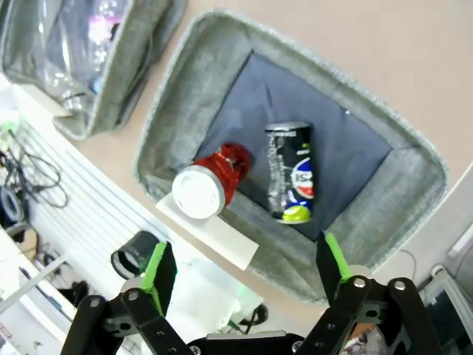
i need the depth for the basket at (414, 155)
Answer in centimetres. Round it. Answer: 26
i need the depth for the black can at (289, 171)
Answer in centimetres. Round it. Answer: 29
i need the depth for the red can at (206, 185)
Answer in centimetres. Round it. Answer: 23
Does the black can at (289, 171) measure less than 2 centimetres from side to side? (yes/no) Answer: no
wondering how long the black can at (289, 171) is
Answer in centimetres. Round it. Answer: 11
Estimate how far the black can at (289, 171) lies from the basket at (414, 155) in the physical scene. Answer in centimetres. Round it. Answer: 15
